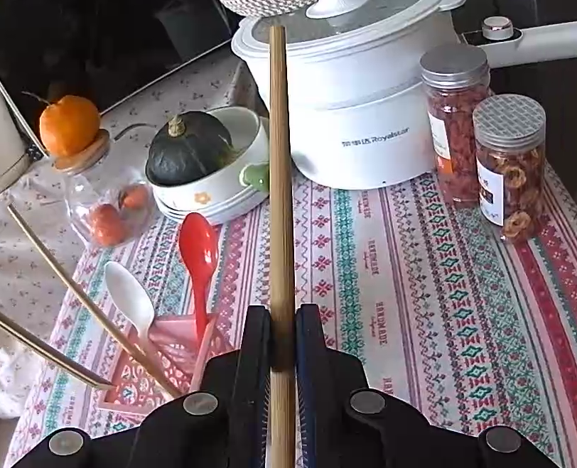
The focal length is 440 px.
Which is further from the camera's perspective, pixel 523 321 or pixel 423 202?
pixel 423 202

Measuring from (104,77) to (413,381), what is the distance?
54.6 centimetres

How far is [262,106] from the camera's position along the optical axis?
70.2 cm

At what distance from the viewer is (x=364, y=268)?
0.390 m

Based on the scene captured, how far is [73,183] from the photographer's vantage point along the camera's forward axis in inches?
19.61

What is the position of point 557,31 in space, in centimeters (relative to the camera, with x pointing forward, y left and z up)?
(36.3, -28.6, 20.9)

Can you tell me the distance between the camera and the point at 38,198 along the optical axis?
637mm

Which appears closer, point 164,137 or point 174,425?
point 174,425

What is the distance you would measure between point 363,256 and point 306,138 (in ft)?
0.420

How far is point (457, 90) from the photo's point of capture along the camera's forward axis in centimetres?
30.7

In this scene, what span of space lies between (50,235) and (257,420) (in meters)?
0.721

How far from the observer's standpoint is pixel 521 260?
335 millimetres

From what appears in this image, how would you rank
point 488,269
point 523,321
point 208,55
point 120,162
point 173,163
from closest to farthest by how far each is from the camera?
point 523,321, point 488,269, point 173,163, point 120,162, point 208,55

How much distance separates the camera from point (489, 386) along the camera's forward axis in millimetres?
274

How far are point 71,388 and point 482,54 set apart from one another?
1.624ft

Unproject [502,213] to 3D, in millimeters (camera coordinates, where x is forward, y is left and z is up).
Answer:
(327, -174, 15)

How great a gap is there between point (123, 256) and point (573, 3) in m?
0.686

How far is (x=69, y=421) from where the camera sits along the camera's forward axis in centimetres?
36.9

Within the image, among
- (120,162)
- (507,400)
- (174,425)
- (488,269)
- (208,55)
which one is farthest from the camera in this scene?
(208,55)

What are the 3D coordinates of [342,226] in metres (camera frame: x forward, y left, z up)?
(0.435, -0.053, 0.008)

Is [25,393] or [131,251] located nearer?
[131,251]

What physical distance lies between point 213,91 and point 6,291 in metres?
0.522

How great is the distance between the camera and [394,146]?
396 mm
